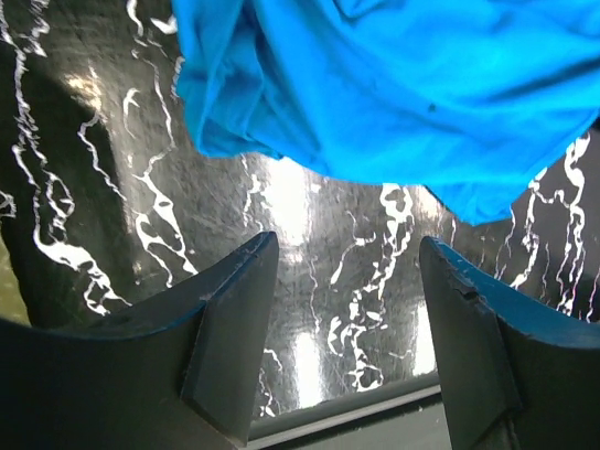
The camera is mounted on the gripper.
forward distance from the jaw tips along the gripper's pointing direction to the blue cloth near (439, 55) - 0.135m
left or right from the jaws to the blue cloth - Right
